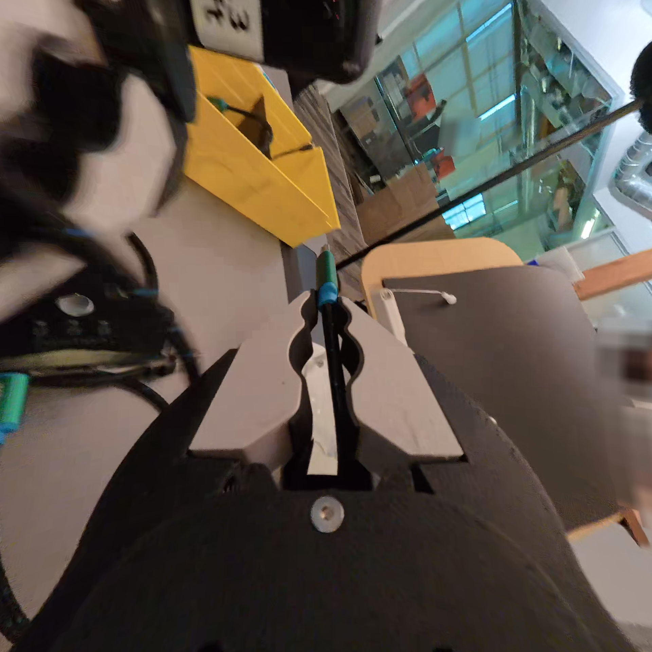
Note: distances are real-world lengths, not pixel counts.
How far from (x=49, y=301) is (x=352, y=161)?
5159mm

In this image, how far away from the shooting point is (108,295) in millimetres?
173

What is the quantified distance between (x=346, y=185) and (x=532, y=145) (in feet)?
10.623

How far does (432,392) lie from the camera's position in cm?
8.0

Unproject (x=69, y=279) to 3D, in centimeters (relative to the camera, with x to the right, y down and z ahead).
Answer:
(-15.6, -2.8, 16.6)

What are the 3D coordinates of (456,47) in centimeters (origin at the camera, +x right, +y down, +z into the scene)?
(198.9, -426.0, 417.7)

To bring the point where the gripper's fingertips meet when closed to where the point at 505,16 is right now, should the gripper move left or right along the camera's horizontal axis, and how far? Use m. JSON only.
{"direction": "right", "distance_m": 2.565}

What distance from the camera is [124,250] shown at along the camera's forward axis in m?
0.263

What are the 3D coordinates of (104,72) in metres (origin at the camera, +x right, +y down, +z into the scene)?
(-0.059, -0.068, 0.073)

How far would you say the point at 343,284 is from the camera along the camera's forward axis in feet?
8.152

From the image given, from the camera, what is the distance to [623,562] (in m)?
2.859

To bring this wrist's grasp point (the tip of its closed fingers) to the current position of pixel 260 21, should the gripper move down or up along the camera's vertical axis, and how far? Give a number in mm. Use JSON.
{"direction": "up", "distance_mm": 112}

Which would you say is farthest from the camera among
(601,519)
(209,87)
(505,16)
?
(505,16)

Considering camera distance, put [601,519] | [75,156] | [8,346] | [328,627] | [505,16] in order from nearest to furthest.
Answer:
[328,627] → [75,156] → [8,346] → [601,519] → [505,16]

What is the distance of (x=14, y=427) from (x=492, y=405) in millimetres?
365

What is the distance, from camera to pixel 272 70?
0.848 meters

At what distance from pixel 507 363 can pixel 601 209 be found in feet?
14.139

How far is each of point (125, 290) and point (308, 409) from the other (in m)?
0.171

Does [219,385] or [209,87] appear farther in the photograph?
[209,87]

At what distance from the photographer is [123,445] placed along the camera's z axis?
210mm

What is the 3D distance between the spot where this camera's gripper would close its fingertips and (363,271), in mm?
185

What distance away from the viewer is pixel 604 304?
9.714 feet

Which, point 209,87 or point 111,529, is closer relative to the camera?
point 111,529

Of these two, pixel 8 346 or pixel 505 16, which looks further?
pixel 505 16

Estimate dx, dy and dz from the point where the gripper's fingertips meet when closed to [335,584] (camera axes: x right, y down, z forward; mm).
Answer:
(1, 54, -111)

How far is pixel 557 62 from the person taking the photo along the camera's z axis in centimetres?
332.0

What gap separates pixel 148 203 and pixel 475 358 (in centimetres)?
32.6
